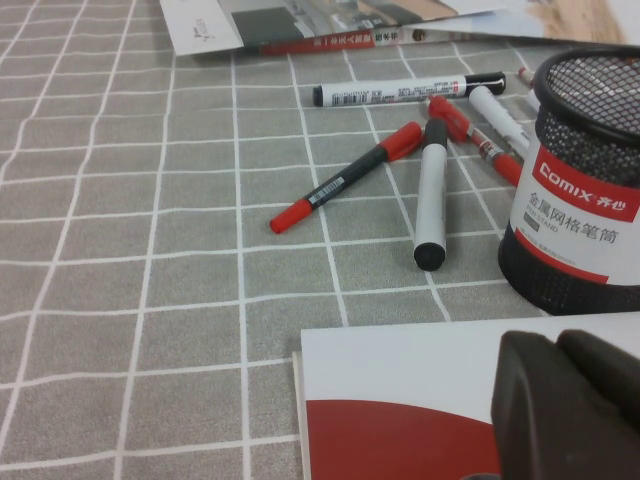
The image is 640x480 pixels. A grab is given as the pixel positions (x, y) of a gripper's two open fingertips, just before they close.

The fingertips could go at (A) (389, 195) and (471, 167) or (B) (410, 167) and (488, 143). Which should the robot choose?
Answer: A

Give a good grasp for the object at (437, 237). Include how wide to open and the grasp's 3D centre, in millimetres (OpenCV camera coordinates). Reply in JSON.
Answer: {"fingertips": [[320, 170], [466, 178]], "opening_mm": 90, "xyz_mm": [49, -46, 377]}

